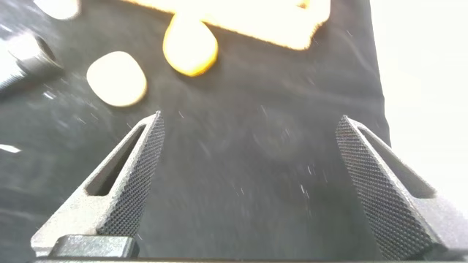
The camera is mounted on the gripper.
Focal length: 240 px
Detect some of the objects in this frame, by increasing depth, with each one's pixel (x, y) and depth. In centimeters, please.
1. silver metal cylinder: [23, 55]; 26.7 cm
2. white round object: [115, 77]; 29.1 cm
3. yellow lemon: [189, 47]; 32.0 cm

